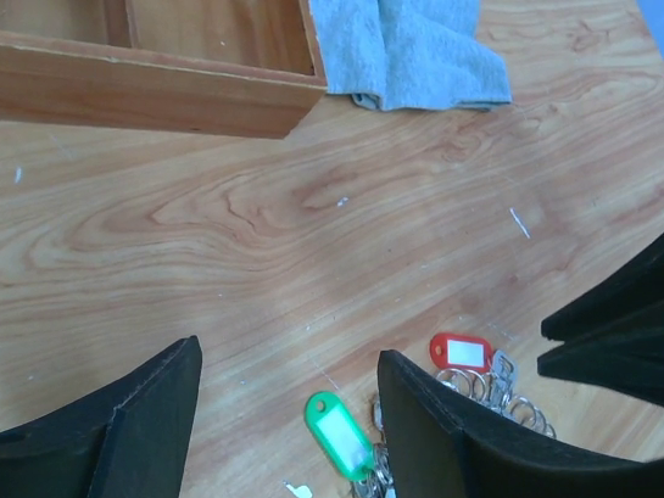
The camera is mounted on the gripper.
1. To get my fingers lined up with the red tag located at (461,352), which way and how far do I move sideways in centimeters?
10.4 centimeters right or so.
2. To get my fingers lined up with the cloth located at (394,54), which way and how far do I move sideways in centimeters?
6.2 centimeters right or so.
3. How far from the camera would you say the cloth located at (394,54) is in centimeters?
30.0 centimeters or so.
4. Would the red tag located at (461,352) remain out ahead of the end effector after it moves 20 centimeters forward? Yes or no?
No
